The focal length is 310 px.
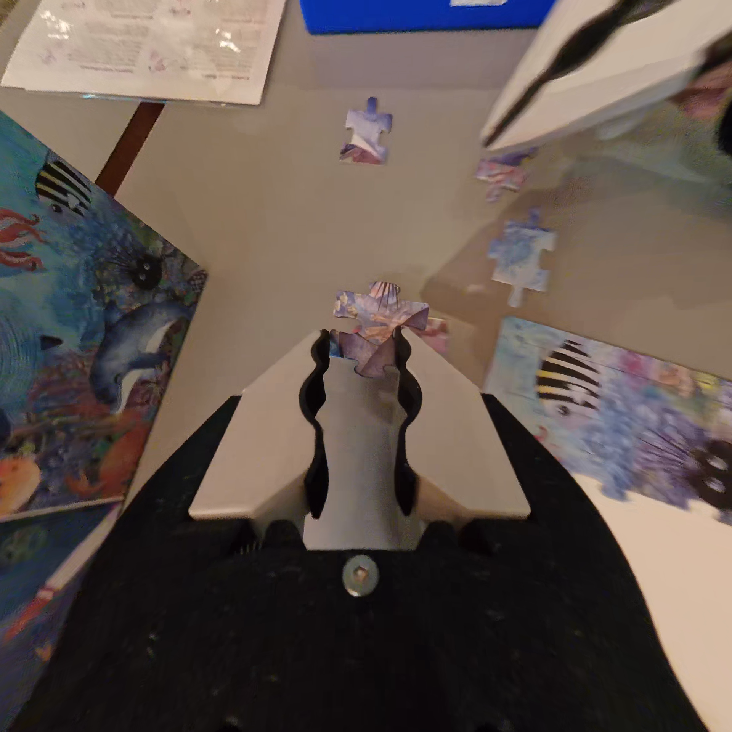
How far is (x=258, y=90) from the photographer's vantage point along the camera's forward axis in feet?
0.791

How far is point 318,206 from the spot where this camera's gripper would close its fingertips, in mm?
128

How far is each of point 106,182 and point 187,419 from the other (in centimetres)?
19.6

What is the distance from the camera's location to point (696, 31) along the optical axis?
0.098m

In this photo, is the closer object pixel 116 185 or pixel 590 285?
pixel 590 285

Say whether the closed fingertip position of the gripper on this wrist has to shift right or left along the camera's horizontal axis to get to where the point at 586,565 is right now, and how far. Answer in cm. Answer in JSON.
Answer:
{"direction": "right", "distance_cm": 4.0}

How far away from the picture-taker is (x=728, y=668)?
157 mm

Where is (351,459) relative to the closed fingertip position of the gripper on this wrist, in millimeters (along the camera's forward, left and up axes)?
(34, 9, -71)

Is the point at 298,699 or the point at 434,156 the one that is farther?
the point at 434,156

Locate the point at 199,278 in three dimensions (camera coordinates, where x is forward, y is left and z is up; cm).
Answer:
(20.7, 11.2, 5.9)

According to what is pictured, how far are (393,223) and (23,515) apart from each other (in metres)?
0.255

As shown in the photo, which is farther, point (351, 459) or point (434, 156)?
point (434, 156)

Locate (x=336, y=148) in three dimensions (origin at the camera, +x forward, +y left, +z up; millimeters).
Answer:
(232, 22, 164)

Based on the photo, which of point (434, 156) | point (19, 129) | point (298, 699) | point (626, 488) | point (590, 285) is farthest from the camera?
point (434, 156)

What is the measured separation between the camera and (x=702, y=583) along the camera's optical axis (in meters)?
0.165

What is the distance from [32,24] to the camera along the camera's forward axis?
264mm

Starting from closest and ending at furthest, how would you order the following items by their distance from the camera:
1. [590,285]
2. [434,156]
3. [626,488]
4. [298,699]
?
[298,699] → [626,488] → [590,285] → [434,156]

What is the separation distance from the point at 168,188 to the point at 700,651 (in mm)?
433

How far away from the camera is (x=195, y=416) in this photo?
0.195 meters

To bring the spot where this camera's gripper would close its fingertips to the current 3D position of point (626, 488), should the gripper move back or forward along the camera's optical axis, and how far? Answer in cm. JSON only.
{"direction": "forward", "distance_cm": 2.4}

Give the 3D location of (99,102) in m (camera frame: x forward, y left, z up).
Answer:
(0.248, 0.215, 0.212)

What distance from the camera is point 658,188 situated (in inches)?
8.44

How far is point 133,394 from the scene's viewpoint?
0.585 feet

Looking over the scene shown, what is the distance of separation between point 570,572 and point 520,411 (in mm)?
146

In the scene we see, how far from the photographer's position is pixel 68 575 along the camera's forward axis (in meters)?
0.161

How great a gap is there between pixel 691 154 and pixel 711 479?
22.2cm

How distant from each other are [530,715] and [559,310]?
0.209m
